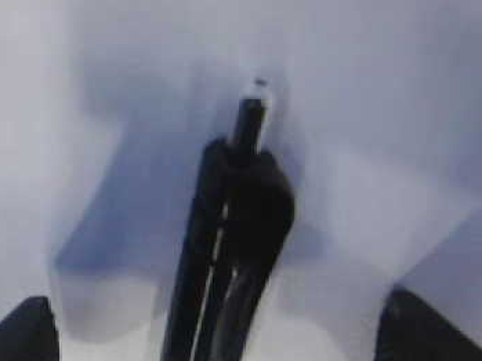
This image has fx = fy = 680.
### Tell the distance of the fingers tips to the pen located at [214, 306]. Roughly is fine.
roughly 1 centimetre

